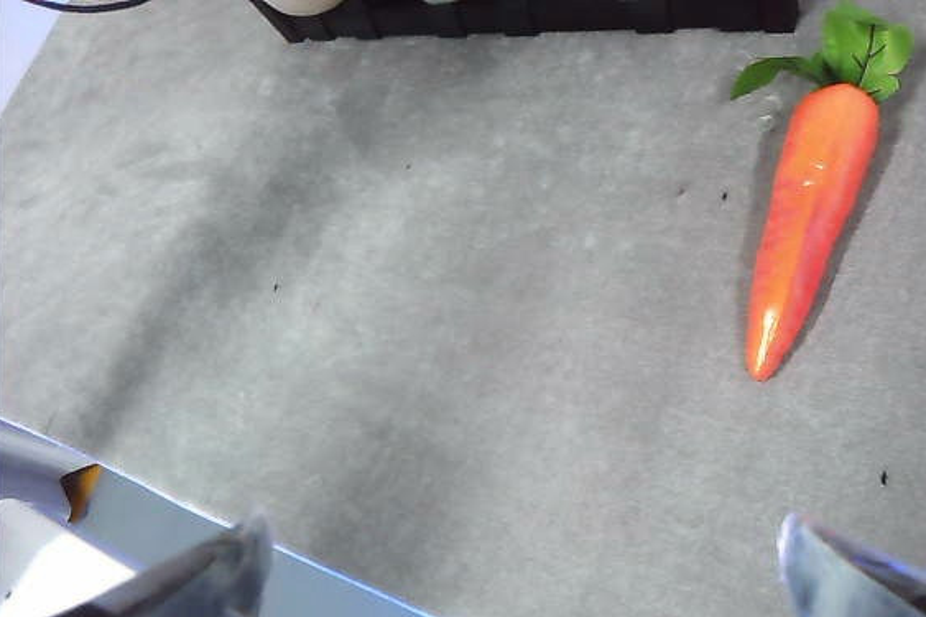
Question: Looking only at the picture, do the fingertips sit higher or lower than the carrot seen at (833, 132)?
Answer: In the picture, the fingertips appear lower than the carrot seen at (833, 132).

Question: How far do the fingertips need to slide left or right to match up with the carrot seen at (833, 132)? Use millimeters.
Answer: About 136 mm right.

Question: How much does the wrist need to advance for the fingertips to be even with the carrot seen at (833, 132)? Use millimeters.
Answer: Looks like 240 mm.

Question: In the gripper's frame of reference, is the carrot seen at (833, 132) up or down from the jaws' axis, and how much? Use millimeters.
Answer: Shift 60 mm up to line up.

